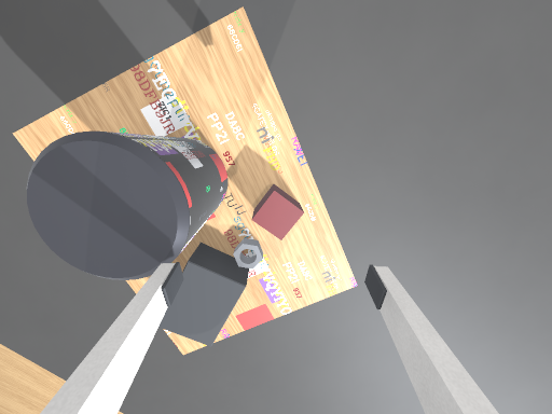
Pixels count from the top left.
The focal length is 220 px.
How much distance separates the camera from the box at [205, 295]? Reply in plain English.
About 0.197m.
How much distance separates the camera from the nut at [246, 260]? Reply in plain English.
About 0.222m.
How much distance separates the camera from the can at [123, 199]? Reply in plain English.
About 0.097m.
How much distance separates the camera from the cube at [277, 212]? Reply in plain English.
About 0.183m.
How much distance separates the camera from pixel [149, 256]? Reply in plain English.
About 0.105m.
